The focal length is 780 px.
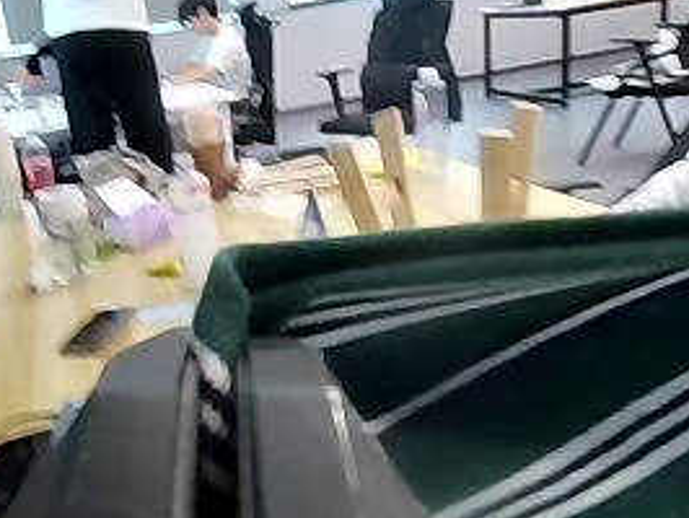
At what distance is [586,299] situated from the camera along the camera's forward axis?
13.1 centimetres

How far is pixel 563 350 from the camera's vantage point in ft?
0.434

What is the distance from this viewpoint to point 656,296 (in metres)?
0.137

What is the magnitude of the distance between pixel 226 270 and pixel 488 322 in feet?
0.141

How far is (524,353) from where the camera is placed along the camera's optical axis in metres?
0.129

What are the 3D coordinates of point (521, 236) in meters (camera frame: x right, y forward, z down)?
(0.025, 0.122, -0.003)

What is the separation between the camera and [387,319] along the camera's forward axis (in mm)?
115

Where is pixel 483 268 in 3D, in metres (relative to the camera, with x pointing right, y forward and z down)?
(0.019, 0.120, 0.001)

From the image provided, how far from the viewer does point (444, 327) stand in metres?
0.120

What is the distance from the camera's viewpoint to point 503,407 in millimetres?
131

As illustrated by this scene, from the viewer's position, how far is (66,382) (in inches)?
33.55

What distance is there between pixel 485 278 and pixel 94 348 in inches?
35.09

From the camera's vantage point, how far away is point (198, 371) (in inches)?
3.40

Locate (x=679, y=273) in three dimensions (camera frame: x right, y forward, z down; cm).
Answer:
(5.2, 13.8, 0.2)
